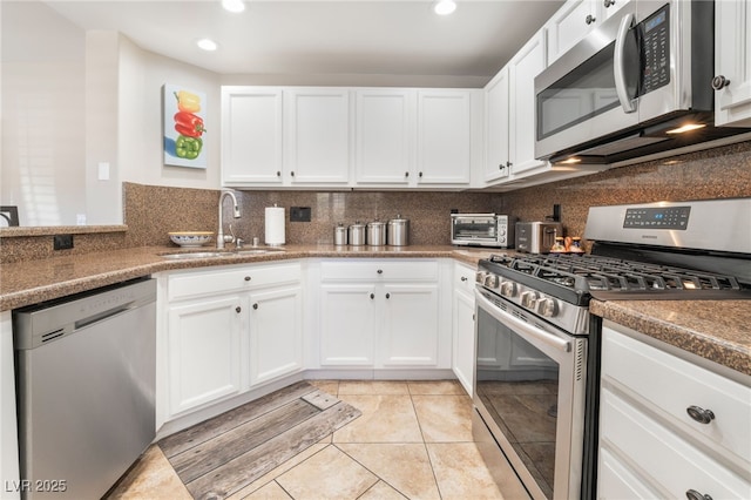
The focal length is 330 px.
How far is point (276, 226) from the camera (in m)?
2.637
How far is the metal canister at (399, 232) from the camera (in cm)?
270.9
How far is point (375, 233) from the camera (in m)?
2.713
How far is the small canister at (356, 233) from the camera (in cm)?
271.7
